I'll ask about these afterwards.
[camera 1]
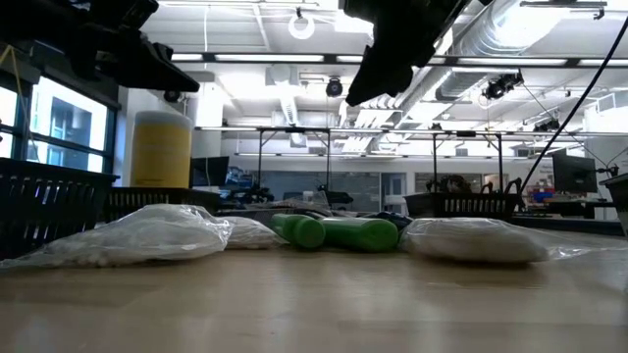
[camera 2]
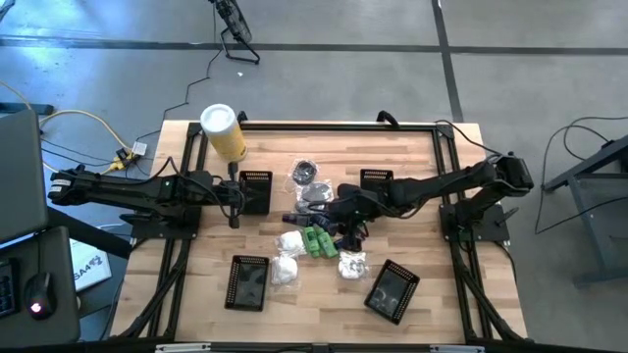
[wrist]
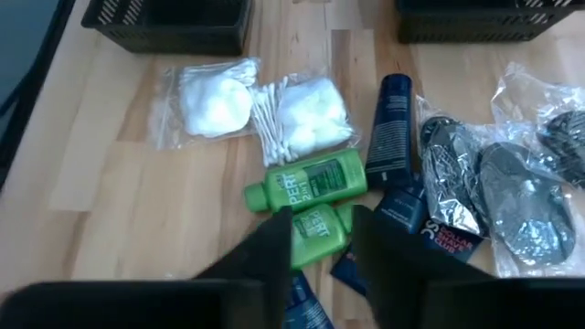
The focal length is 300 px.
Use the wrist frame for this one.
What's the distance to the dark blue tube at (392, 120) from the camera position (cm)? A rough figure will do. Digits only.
25
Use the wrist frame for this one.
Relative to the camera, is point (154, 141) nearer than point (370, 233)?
Nope.
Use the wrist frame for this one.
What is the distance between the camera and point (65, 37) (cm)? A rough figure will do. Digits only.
35
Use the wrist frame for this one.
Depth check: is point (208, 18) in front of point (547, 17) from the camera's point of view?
Nope.
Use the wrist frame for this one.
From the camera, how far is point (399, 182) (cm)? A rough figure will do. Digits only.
23
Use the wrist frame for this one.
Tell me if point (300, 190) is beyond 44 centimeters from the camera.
Nope.
